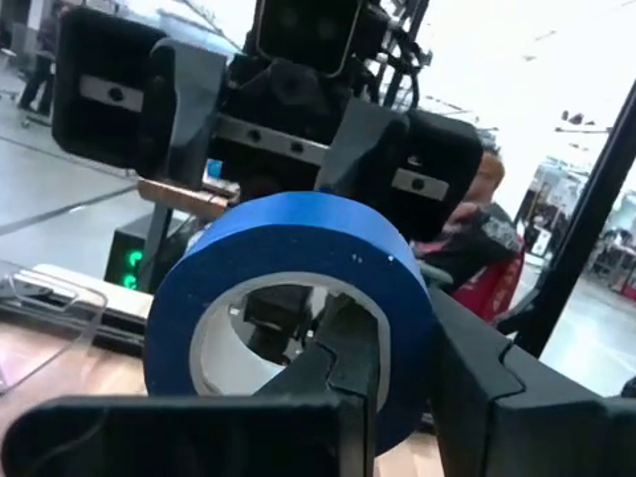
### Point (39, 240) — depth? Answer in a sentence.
The distance between the camera and point (39, 240) comes out to 3.08 m.

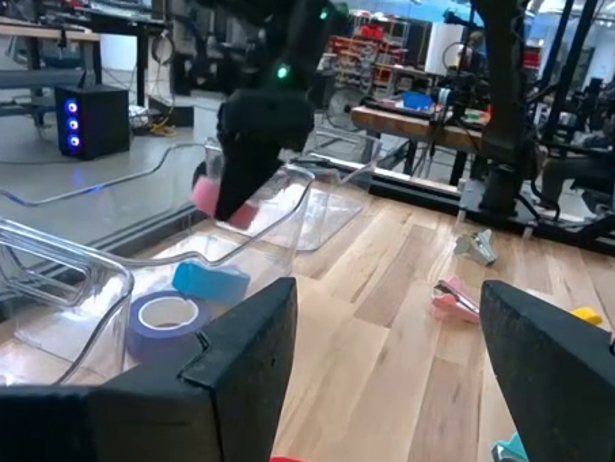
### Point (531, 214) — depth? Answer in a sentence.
The distance between the camera and point (531, 214) comes out to 0.72 m.

